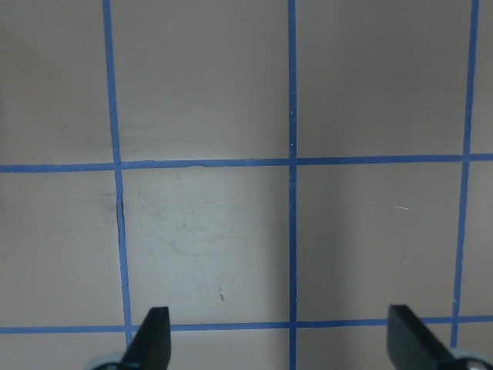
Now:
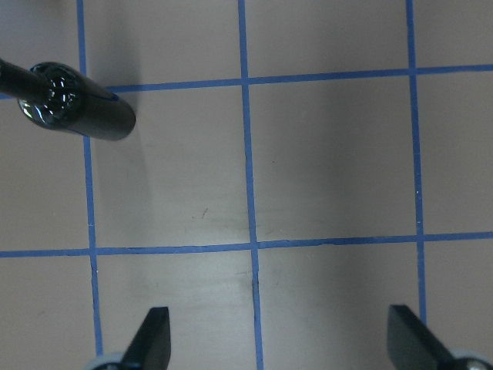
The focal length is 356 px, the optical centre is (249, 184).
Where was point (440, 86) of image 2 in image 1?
out of view
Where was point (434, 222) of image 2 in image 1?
[308, 145]
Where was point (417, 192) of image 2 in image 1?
[291, 112]
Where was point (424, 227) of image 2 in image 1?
[297, 149]
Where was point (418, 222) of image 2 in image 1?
[291, 144]
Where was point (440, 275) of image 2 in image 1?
[312, 201]
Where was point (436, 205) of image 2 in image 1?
[311, 127]
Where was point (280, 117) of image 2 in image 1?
[144, 23]
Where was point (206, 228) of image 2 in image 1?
[65, 145]
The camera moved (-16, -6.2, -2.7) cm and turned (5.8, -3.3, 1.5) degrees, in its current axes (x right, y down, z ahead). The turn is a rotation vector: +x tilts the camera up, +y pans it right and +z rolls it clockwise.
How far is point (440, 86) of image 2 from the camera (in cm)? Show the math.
In image 1: out of view, so can't triangulate
Estimated depth ~ 51.1 cm
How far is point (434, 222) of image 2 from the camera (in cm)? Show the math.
In image 1: (308, 145)
Lens distortion: small
With the camera's turn undone = (308, 145) rotated by (-5.8, 3.3, -1.5) degrees = (328, 179)
Shift in x = 328 - 434 = -106 px
Pixels from centre = 328 - 249 = 79 px
Depth = (focal length * move right - pixels from centre * move ahead) / shift = (356 * (-16) - 79 * (-2.7)) / (-106) = (-5696 - (-213.3)) / (-106) = -5482.7 / (-106) = 51.7 cm
